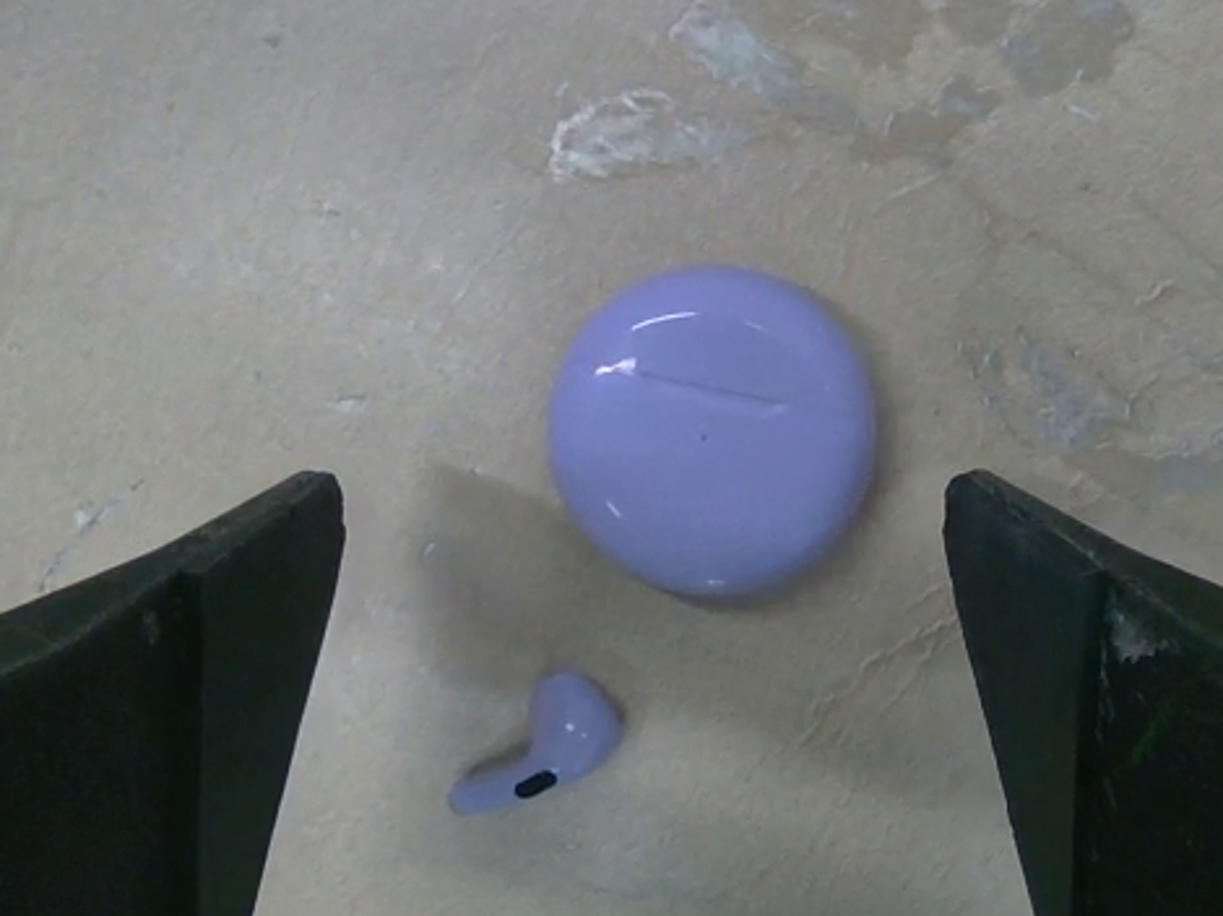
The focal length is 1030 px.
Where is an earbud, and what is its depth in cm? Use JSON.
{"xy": [571, 711], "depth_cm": 16.1}
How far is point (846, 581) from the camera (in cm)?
16.6
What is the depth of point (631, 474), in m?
0.150
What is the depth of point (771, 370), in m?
0.147
